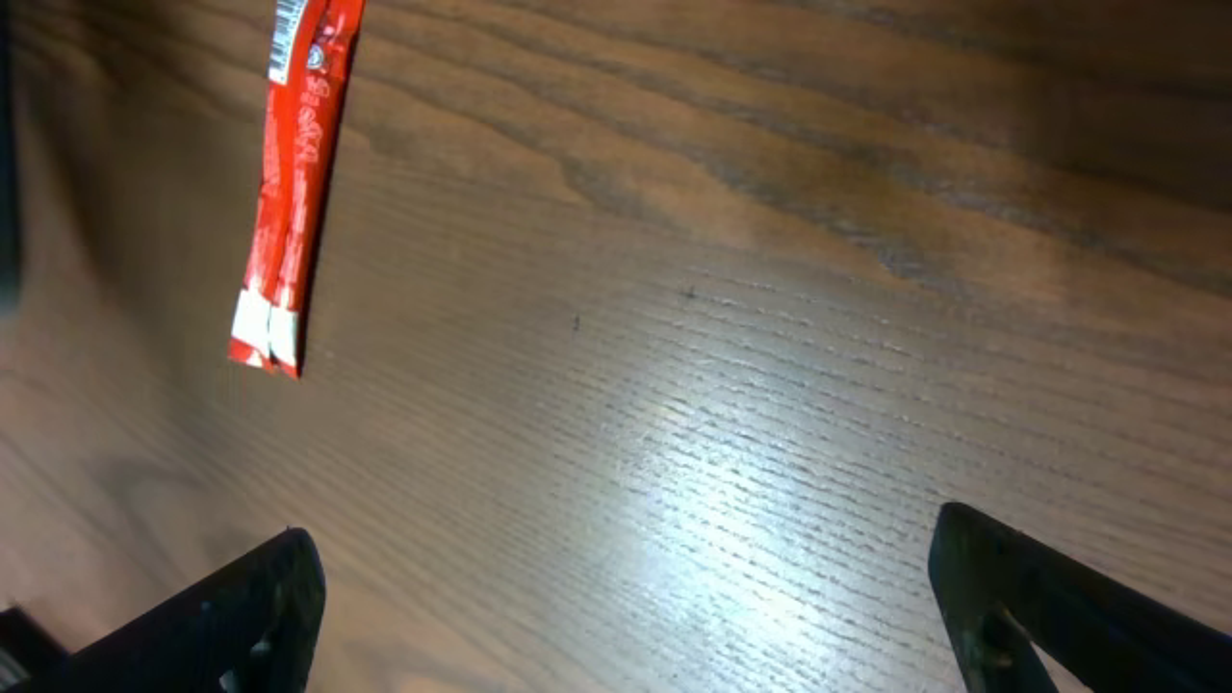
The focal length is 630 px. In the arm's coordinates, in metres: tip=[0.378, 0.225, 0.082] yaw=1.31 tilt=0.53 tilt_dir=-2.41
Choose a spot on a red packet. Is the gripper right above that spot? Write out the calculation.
Red packet: pixel (293, 222)
Where the gripper would land: (755, 425)
Error right in the picture ≈ -0.172 m
Error up in the picture ≈ 0.059 m
Picture right, in the arm's axes = (cos(yaw), sin(yaw)) = (cos(1.31), sin(1.31)) = (0.258, 0.966)
Picture up, in the arm's axes = (-sin(yaw), cos(yaw)) = (-0.966, 0.258)
Move = error right * picture right + error up * picture up = -0.172 * (0.258, 0.966) + 0.059 * (-0.966, 0.258) = (-0.101, -0.151) m
Target = tip + move = (0.378, 0.225) + (-0.101, -0.151) = (0.277, 0.074) m
Length of the move = sqrt((-0.101)^2 + (-0.151)^2) = 0.182 m
Lined up (within 0.02 m)? 0.182 >= 0.02, so no
